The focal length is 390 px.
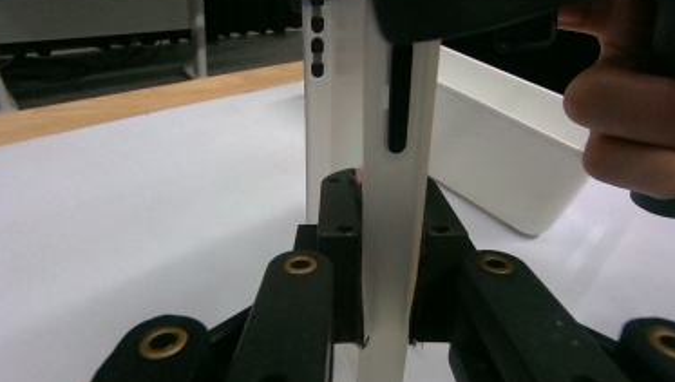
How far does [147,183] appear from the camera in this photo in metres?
0.32

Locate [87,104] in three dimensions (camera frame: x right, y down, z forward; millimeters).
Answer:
(-279, -97, 434)

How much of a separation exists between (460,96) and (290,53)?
214.3 centimetres

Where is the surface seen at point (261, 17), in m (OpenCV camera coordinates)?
(-0.456, -1.043, 2.338)

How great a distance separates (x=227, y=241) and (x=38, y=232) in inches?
4.84

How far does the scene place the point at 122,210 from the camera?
11.35 inches

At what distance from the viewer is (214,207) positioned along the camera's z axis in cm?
30.8

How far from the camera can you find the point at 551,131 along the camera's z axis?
0.39 m

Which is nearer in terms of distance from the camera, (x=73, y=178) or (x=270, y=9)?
(x=73, y=178)

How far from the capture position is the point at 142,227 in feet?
0.92

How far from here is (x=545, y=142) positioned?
294 millimetres

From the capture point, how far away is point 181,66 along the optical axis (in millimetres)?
1955

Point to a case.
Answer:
(380,109)

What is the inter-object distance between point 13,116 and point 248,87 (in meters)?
0.26

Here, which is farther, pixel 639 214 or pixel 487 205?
pixel 639 214

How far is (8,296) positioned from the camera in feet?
0.73

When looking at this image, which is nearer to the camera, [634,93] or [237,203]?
[634,93]

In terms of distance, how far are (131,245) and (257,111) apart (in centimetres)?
22.2
